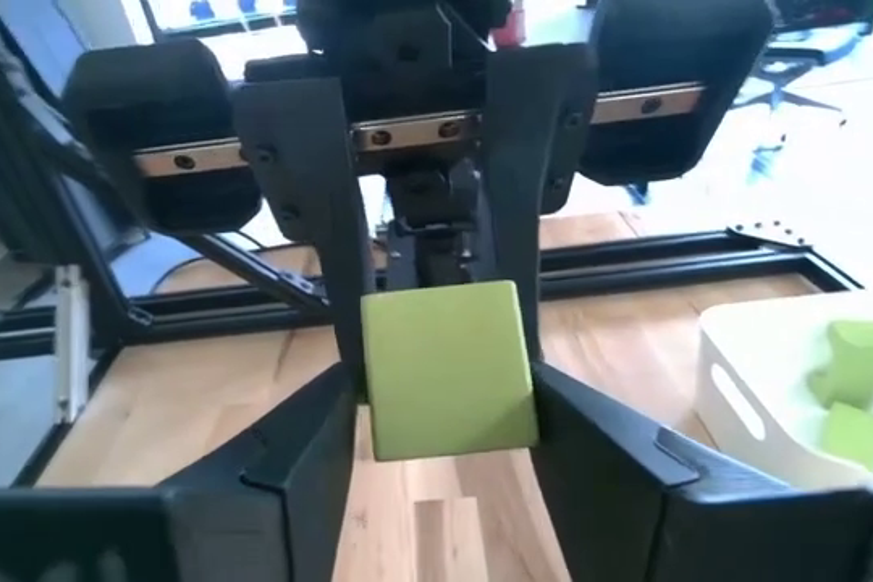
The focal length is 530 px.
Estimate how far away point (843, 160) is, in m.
2.51
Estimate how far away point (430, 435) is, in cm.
9.7
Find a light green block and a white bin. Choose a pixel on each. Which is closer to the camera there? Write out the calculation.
Light green block: pixel (445, 348), depth ≈ 10.0 cm
White bin: pixel (765, 345), depth ≈ 38.5 cm
Depths: 10.0 < 38.5
Closer: light green block
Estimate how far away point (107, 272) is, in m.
0.54
